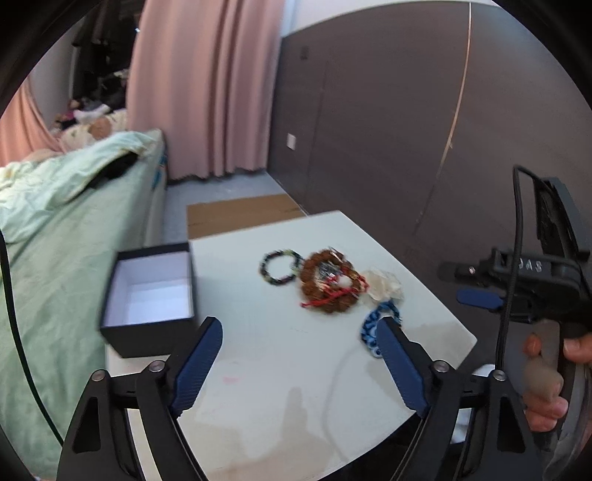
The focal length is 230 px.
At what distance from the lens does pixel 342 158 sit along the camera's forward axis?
3.076 feet

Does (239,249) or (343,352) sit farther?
(239,249)

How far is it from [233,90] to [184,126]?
0.41m

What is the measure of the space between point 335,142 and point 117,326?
41.58 inches

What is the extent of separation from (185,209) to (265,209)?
19.59 inches

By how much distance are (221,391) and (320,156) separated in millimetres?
1121

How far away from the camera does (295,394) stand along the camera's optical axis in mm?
189

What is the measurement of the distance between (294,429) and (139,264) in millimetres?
254

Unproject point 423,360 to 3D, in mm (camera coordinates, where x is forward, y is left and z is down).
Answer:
(72, -48, 39)

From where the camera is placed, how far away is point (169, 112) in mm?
1112

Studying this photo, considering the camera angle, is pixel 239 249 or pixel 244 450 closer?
pixel 244 450

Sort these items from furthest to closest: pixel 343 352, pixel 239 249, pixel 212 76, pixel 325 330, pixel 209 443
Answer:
pixel 212 76
pixel 239 249
pixel 325 330
pixel 343 352
pixel 209 443

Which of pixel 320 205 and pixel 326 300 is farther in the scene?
pixel 320 205

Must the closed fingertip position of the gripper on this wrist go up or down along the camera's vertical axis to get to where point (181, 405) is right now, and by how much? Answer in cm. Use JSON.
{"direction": "down", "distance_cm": 1.7}

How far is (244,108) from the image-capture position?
1.32 metres

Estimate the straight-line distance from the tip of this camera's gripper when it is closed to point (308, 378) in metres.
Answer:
0.11

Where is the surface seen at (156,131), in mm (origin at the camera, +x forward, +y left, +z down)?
(1093, 908, -810)

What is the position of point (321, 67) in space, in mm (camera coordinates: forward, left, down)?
(866, -123, -978)

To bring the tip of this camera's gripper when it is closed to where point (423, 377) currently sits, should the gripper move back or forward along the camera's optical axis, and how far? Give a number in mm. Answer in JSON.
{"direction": "back", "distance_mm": 68}

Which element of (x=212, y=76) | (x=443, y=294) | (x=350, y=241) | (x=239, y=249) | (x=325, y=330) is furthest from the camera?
(x=212, y=76)

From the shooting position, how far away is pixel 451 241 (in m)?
0.56

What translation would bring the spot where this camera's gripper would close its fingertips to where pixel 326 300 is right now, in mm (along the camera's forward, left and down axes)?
(134, -34, 16)

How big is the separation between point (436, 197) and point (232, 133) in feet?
4.55

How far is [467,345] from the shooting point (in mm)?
232

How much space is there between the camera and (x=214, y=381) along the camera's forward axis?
186 mm

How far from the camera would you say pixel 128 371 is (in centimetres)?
16.6

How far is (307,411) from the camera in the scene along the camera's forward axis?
17.6cm
